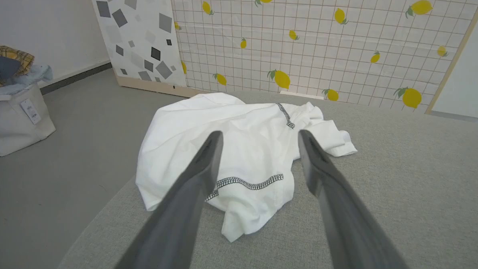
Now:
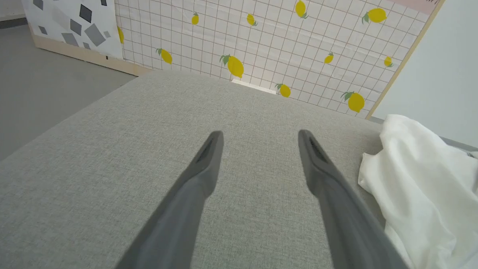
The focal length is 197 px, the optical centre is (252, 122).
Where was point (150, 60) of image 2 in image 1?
[208, 84]
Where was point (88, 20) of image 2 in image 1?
[158, 59]
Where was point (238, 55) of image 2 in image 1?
[284, 68]
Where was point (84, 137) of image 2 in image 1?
hidden
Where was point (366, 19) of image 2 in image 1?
[411, 13]
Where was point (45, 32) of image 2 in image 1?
[125, 73]
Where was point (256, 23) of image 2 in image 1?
[298, 37]
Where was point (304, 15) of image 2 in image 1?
[344, 21]
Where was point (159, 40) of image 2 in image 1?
[215, 67]
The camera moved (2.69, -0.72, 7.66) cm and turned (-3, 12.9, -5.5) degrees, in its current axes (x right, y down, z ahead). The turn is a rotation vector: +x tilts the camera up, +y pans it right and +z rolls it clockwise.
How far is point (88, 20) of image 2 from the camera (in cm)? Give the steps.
Same point in image 1: (158, 59)
Lens distortion: too large to triangulate
Depth ≈ 90.9 cm
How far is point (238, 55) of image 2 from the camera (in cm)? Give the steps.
Same point in image 1: (284, 68)
Lens distortion: small
Without the rotation = (284, 68) rotated by (3, -12.9, 5.5) degrees = (245, 59)
Shift in x = 245 - 238 = 7 px, too small to triangulate
Depth ≈ 89.8 cm
